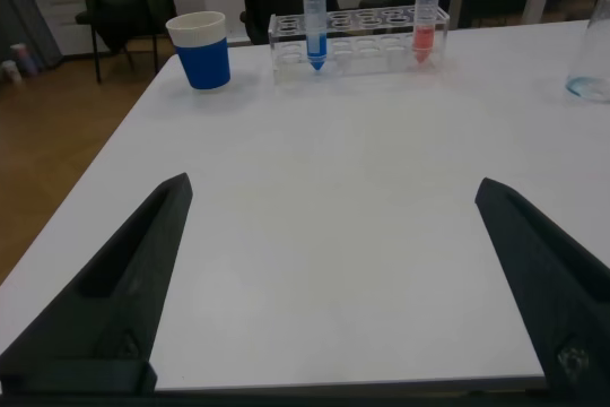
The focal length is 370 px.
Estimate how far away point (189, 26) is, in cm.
49.5
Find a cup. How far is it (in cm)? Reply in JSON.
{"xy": [197, 28], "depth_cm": 44.6}
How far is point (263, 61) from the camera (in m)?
0.58
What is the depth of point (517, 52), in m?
0.54
